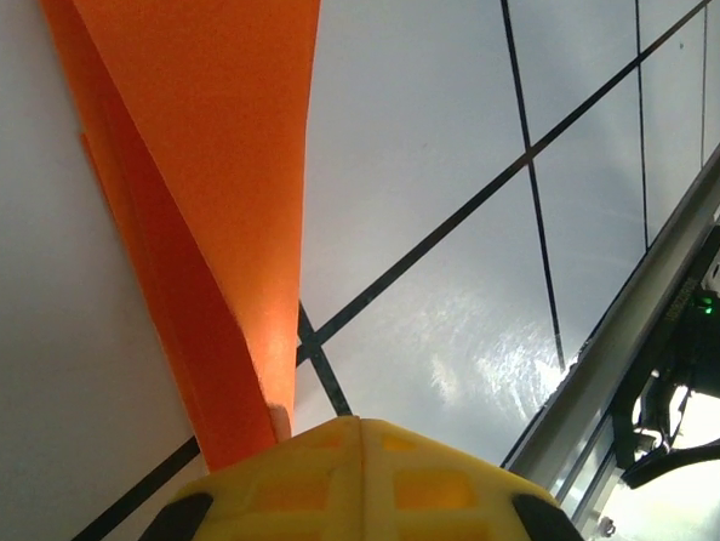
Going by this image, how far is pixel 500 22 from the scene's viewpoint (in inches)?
5.41

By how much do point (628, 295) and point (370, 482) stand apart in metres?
0.23

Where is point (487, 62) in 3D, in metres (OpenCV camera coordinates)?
(0.036, -0.059, 0.136)

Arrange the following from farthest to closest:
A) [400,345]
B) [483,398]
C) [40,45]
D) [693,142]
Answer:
1. [693,142]
2. [483,398]
3. [400,345]
4. [40,45]

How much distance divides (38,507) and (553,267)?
0.562 ft

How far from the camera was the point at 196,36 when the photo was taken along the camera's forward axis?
75 mm

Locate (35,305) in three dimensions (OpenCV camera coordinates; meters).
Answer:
(-0.048, 0.005, 0.069)

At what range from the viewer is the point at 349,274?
0.367ft

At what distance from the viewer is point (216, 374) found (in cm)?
8.5

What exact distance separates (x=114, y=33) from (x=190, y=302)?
0.04 m

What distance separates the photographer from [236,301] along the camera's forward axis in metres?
0.09

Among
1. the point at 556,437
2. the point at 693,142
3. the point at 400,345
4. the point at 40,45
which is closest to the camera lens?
the point at 40,45

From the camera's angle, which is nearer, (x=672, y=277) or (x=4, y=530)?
(x=4, y=530)

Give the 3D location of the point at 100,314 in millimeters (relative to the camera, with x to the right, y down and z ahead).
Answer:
(-42, 7, 75)

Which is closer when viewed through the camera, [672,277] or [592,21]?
[592,21]

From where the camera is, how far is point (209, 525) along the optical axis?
5.7cm

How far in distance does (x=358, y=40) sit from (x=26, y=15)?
6.2cm

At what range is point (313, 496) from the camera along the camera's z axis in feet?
0.24

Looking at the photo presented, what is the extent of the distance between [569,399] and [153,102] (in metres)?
0.21

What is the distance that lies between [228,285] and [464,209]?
0.261 ft

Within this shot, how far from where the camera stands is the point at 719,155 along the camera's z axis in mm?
342

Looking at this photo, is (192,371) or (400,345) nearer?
(192,371)

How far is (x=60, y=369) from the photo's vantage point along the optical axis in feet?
0.24
